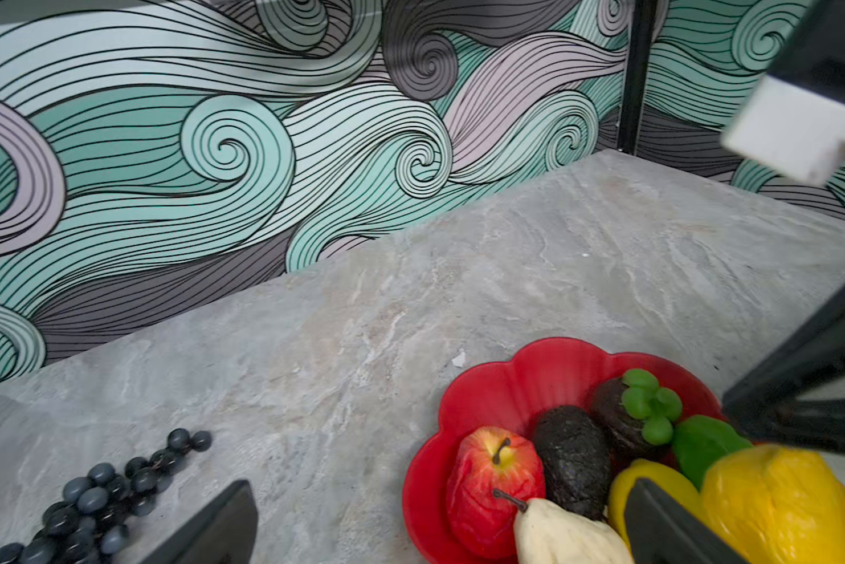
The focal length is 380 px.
### To push the avocado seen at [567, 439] off the farther of the photo's left and right edges, which side of it do I poke, right or left?
a: right
b: left
a: right

### Considering only the yellow fruit seen at [780, 508] and the avocado, is the avocado in the foreground or the background?
a: the foreground
b: the background
b: the background

### An instruction says 'move ___ from the avocado to reach the yellow fruit seen at [780, 508]' in the camera's view. Which word would make it wrong, left or right?
a: left
b: right
a: left

### If I'm facing the camera, should I look to my right or left of the apple to find the yellow fruit seen at [780, 508]?
a: right
b: left
b: left

### If the gripper visits the apple and then comes home, is the homeward part of the trip rightward as seen from the wrist camera?
a: no
b: yes
a: no

### Is it false that the apple is closer to the camera than the yellow fruit seen at [780, 508]?
a: yes
b: no
a: yes

